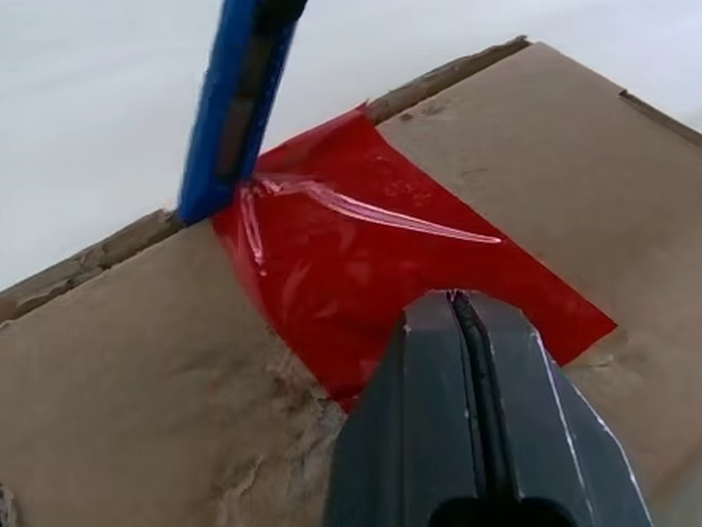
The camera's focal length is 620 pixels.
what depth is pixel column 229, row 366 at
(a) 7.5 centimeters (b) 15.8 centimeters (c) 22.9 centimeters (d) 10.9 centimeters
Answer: (d) 10.9 centimeters
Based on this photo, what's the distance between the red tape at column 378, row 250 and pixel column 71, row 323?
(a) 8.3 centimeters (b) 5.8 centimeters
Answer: (b) 5.8 centimeters
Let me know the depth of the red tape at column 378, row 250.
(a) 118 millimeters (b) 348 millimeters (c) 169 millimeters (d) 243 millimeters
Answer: (a) 118 millimeters
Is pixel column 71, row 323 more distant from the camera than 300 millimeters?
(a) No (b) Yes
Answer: (a) No
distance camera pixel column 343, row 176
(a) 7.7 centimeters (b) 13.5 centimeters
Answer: (b) 13.5 centimeters
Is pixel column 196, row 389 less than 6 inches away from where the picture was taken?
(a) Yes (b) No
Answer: (a) Yes
